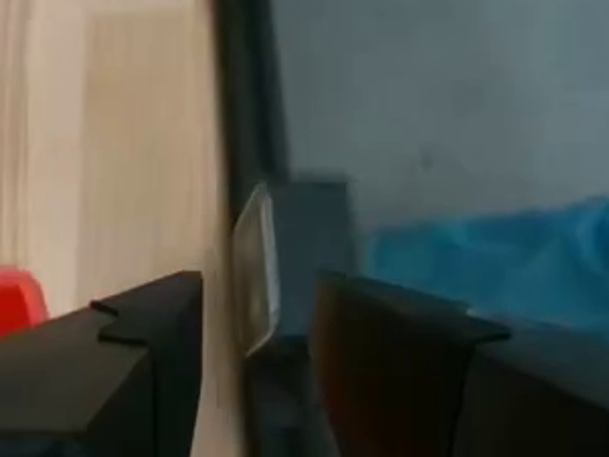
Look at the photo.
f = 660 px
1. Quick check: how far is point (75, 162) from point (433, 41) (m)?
Approx. 0.926 m.
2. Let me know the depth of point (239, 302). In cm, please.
Approx. 22.8 cm.
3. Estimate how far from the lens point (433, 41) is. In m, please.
Approx. 1.093 m.
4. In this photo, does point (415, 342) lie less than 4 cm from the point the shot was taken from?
No.
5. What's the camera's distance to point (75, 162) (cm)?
Approx. 26.2 cm.
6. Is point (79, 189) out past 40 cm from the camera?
No.
